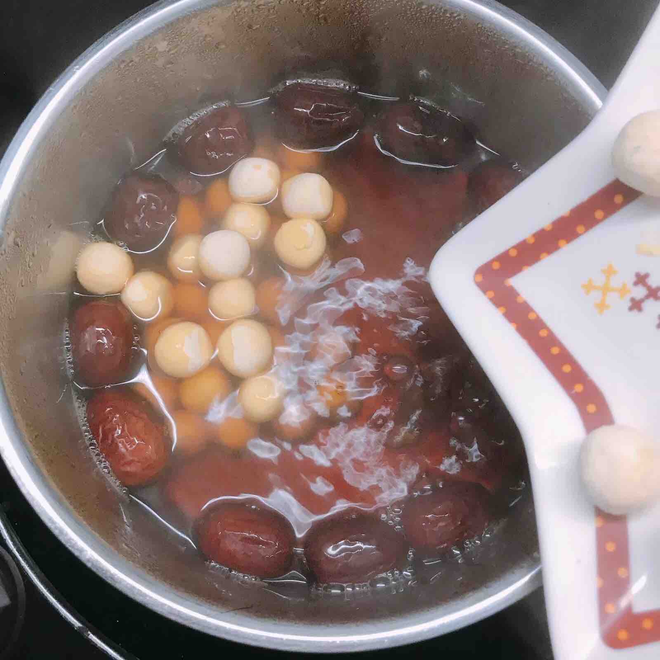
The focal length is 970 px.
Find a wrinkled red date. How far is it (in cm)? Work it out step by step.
Position in the image: (352, 549)
Edges: (305, 554), (405, 543)
Span in pixels = √((405 - 305)² + (554 - 543)²) = 101 px
Physical span ≈ 3.0 cm
Depth = focal length × physical span / span in pixels = 970 × 3.0 / 101 = 28.8 cm
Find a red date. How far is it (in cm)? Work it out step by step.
Position in the image: (247, 539)
Edges: (197, 524), (292, 554)
Span in pixels = √((292 - 197)² + (554 - 524)²) = 100 px
Physical span ≈ 3.0 cm
Depth = focal length × physical span / span in pixels = 970 × 3.0 / 100 = 29.1 cm
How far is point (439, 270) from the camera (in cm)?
28.6
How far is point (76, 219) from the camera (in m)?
0.32
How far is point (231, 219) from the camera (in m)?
0.32
